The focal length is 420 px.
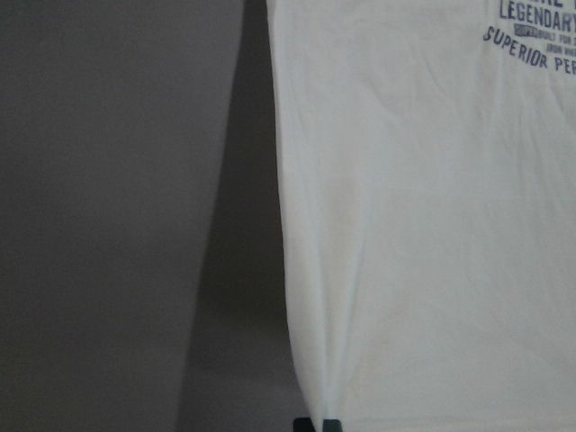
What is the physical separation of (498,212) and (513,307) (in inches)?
2.33

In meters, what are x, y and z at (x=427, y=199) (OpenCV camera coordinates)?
(0.082, -0.011, 0.246)

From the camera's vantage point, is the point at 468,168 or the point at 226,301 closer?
the point at 226,301

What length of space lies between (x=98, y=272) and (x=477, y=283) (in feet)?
0.691

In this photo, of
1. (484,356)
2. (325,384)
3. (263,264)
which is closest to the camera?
(325,384)

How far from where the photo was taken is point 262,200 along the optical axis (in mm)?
218

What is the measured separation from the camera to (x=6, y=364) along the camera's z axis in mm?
184

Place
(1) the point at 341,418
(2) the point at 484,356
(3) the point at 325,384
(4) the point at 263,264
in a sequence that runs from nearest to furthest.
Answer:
(3) the point at 325,384 → (1) the point at 341,418 → (4) the point at 263,264 → (2) the point at 484,356

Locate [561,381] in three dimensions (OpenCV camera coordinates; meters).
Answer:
(0.173, 0.103, 0.263)

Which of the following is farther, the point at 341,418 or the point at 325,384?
the point at 341,418

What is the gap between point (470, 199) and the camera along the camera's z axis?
0.254 m

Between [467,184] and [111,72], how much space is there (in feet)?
0.681

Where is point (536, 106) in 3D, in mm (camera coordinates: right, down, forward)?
(162, -73, 273)

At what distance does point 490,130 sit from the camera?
0.260 m

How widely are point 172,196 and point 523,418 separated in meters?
0.244

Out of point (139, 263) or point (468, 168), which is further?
point (468, 168)

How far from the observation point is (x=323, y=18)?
0.234 m

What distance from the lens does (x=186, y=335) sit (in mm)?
204

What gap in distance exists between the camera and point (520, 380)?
0.255 m

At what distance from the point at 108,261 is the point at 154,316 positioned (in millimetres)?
34

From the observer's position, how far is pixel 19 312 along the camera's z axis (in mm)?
186

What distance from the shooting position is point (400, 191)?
24.1 cm

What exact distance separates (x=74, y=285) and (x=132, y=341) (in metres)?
0.037
